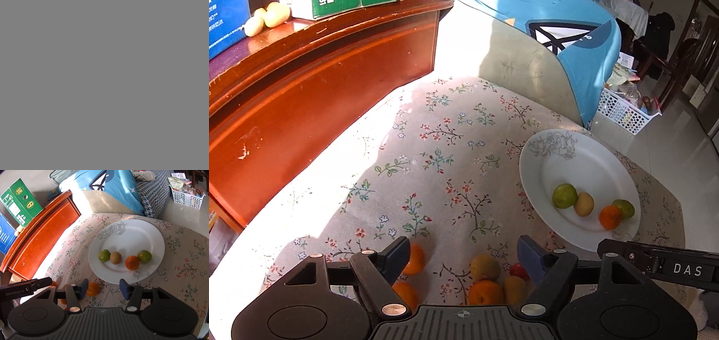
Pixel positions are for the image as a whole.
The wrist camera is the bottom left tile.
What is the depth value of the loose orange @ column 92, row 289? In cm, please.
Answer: I'd estimate 20.5 cm.
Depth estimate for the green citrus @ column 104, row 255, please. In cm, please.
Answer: 23.5 cm or so.
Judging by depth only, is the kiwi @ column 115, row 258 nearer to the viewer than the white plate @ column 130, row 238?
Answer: Yes
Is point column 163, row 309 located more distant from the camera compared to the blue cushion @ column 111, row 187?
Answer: No
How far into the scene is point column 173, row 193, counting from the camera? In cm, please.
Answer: Looks like 64.4 cm.
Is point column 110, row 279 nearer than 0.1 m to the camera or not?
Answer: No
